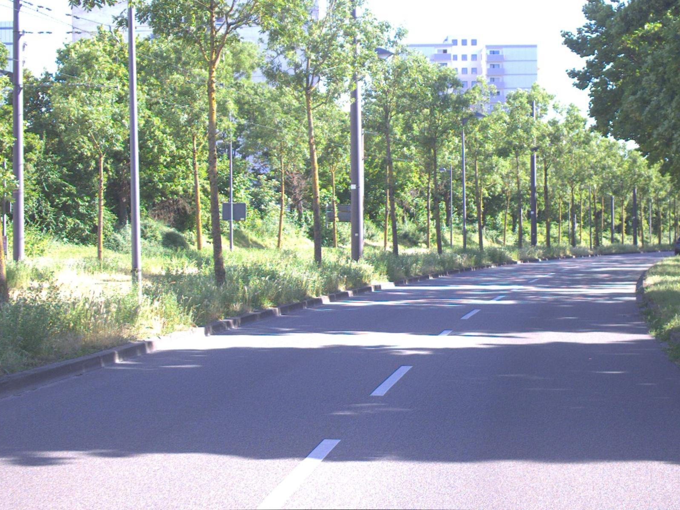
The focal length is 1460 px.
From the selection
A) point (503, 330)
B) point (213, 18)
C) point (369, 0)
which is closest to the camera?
point (503, 330)

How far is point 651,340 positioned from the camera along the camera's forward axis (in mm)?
20719

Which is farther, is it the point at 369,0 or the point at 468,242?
the point at 468,242

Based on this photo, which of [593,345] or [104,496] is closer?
[104,496]

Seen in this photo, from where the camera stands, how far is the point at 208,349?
18.4 meters

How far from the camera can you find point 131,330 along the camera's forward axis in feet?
58.4

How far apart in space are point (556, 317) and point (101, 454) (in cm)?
1657

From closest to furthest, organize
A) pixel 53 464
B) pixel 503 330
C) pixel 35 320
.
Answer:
pixel 53 464 < pixel 35 320 < pixel 503 330

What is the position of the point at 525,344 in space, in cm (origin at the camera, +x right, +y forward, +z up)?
(253, 1994, -122)

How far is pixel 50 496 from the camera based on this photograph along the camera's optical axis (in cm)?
843

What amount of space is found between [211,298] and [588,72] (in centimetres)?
2885

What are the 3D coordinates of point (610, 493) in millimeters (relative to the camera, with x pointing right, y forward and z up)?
(1635, 8820, -1434)

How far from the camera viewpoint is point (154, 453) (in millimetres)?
10110

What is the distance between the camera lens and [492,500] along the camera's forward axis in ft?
28.0

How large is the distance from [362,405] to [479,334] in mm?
8903

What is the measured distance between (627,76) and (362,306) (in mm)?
19879

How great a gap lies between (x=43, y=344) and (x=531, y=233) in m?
61.2

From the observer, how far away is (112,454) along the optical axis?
1000 centimetres

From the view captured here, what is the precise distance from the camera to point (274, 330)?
2176 cm

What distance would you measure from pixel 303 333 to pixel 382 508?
12788 millimetres

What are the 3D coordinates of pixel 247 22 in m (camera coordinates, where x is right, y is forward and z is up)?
(-1.65, 25.95, 4.12)

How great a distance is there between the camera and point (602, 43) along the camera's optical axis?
4720 centimetres

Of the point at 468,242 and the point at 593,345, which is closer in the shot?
the point at 593,345
